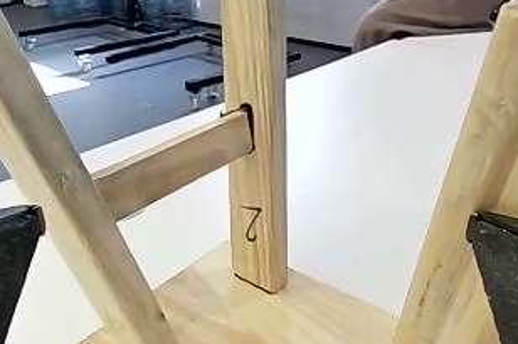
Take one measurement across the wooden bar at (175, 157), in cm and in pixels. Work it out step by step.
Physical size ~ 2.2 cm
Edge pixels: (168, 141), (187, 184)
Size in pixels = sqrt((187 - 168)**2 + (184 - 141)**2) = 47 px
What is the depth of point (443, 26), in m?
0.96
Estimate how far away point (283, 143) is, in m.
0.27
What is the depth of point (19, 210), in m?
0.09
